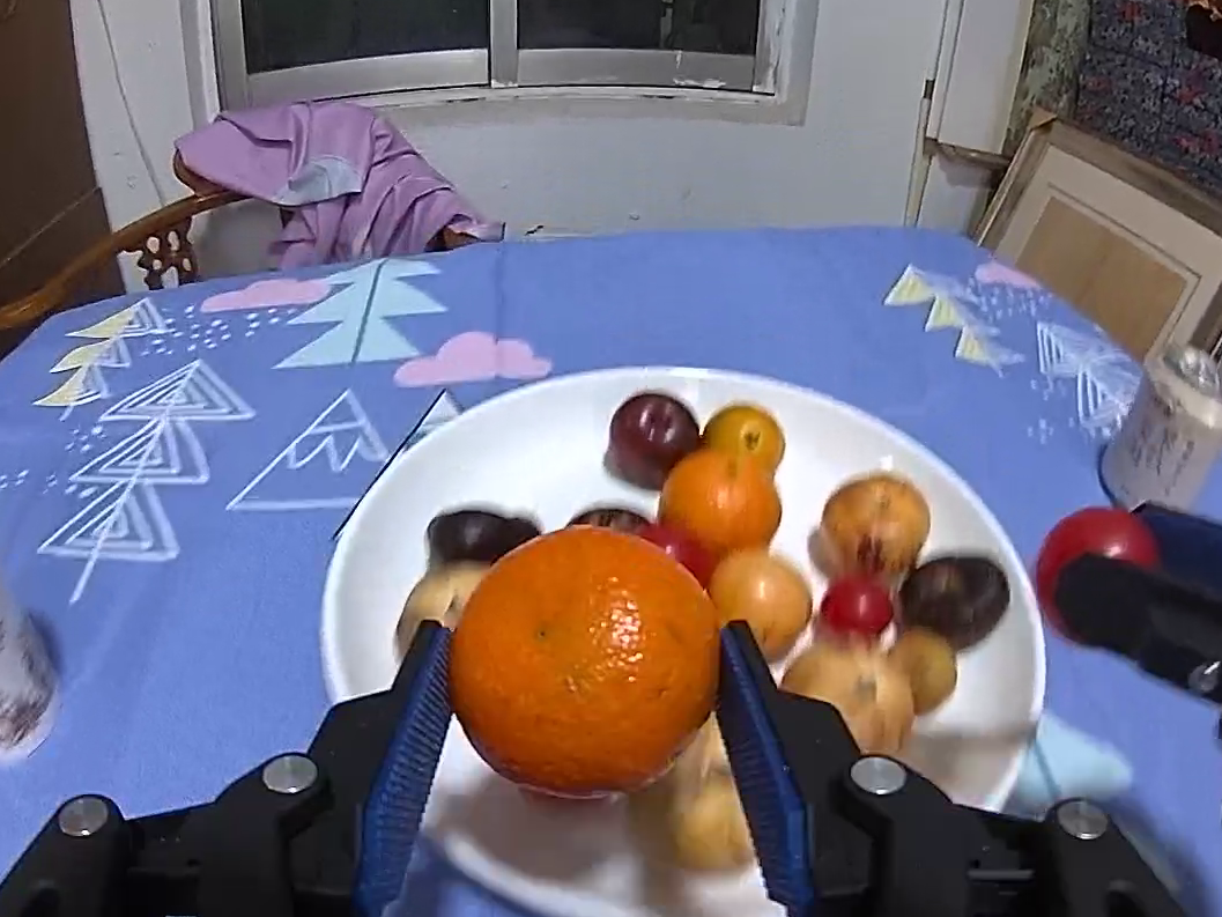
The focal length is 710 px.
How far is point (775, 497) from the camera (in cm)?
26.6
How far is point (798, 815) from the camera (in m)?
0.074
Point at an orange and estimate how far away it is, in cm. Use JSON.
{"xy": [587, 660], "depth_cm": 10.0}
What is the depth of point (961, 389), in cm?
40.2
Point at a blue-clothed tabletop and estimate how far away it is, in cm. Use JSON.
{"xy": [120, 705], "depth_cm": 22.0}
